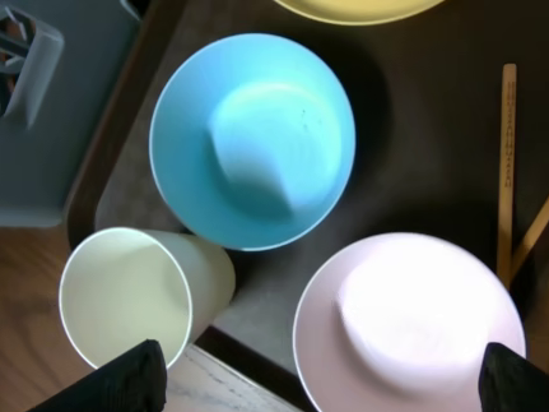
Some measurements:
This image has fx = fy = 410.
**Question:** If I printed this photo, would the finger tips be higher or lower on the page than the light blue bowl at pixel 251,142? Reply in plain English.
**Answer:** In the photo, the finger tips appear lower than the light blue bowl at pixel 251,142.

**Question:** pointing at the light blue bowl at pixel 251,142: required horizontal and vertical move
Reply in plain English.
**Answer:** Translate 4.5 centimeters left and 0.9 centimeters up.

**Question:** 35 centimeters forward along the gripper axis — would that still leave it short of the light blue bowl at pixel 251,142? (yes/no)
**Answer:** no

